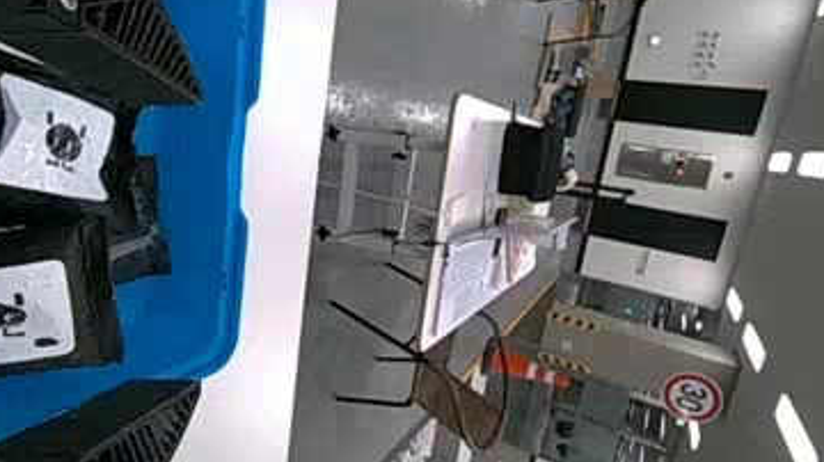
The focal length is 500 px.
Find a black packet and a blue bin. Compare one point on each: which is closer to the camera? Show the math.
Black packet: pixel (44, 319), depth ≈ 25.9 cm
Blue bin: pixel (177, 307), depth ≈ 39.2 cm
Depths: 25.9 < 39.2
Closer to the camera: black packet
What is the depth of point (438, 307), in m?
1.177
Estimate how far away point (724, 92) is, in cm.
734.0
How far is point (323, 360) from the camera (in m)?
2.199
